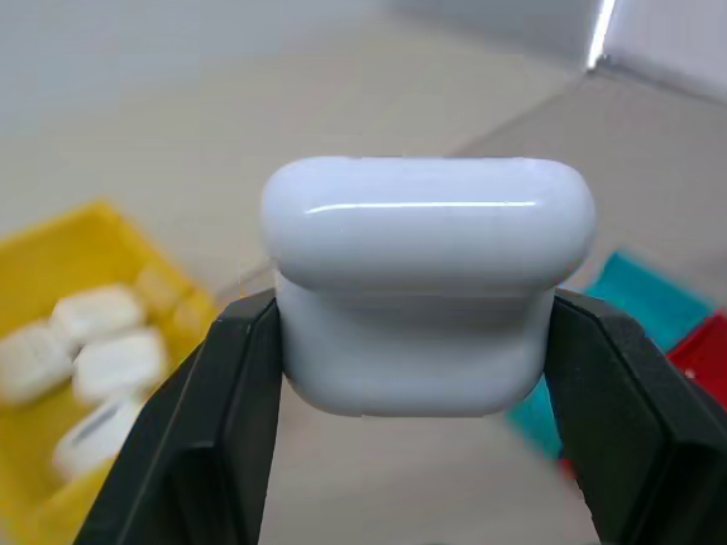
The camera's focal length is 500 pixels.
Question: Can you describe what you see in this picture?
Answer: My black gripper fingers are holding a glossy white rounded case above a pale surface, with a yellow bin of white objects blurred on the left and teal and red items blurred on the right.

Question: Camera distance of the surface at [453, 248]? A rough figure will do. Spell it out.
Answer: seventy-one millimetres

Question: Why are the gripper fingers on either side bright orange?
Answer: They aren't orange; the gripper fingers are black.

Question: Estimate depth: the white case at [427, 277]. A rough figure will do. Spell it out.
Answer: seventy-four millimetres

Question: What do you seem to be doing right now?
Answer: I seem to be moving a small white case, perhaps to sort it between bins.

